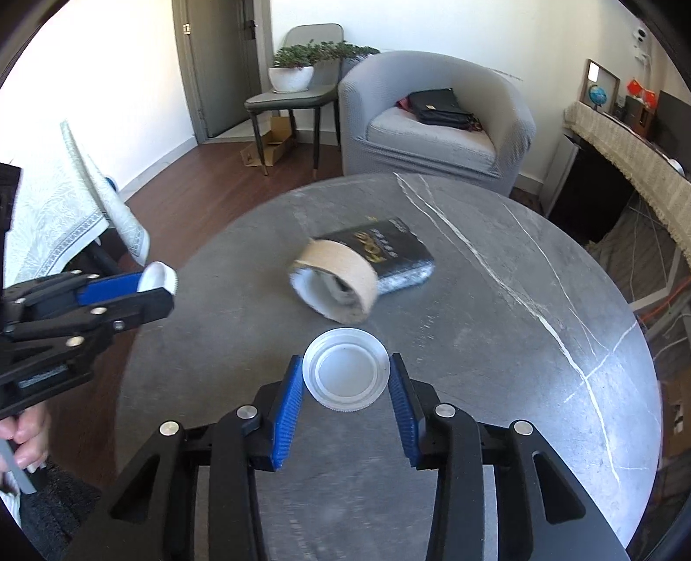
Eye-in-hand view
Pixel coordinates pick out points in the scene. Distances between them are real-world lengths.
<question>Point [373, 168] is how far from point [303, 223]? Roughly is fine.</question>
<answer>It's about 85 cm.</answer>
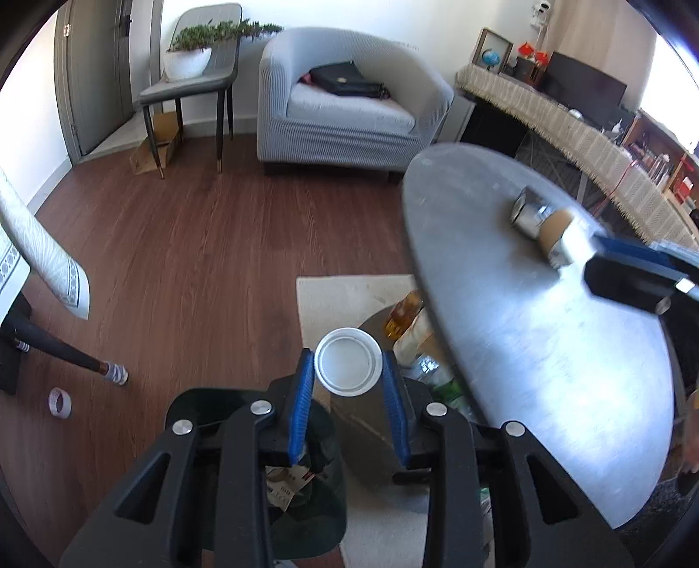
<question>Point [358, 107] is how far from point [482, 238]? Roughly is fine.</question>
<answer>It's about 87 cm.</answer>
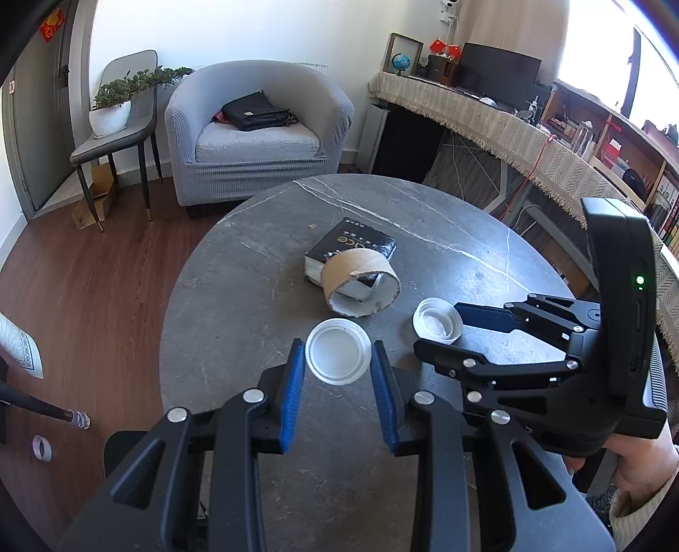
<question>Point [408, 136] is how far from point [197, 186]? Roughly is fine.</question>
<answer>It's about 119 cm.</answer>
